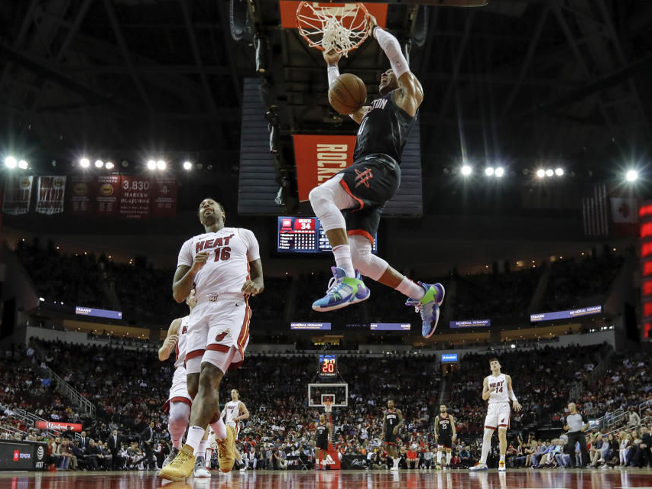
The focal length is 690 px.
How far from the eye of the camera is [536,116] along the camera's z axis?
33.5 m

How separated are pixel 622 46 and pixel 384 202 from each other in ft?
76.4

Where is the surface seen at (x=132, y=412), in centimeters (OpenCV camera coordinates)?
(-960, 834, 3419)

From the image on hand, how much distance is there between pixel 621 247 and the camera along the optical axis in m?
46.0

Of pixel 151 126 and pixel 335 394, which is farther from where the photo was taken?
pixel 151 126

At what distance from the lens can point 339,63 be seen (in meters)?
12.8

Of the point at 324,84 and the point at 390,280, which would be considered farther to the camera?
the point at 324,84

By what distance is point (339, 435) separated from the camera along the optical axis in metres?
32.7

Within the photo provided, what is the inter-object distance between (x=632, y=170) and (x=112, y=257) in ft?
111

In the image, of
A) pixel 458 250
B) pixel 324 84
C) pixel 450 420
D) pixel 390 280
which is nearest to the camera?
pixel 390 280

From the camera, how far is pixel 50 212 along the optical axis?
104 ft

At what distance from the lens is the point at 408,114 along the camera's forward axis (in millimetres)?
6034

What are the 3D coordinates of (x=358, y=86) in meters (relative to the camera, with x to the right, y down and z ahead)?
(0.28, -1.38, 5.99)

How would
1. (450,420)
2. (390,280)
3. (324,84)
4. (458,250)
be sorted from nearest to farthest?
(390,280), (324,84), (450,420), (458,250)

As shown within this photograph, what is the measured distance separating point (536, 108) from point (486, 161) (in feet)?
14.5

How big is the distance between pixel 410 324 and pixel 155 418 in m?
19.8

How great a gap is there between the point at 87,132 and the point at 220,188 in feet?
27.8

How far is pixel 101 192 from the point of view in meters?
32.4

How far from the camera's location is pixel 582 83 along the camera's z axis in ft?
92.5

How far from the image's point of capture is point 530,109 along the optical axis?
3197 centimetres

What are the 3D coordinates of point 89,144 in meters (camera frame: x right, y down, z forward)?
(-13.10, -5.56, 38.08)

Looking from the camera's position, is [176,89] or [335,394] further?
[176,89]

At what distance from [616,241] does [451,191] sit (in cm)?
1195
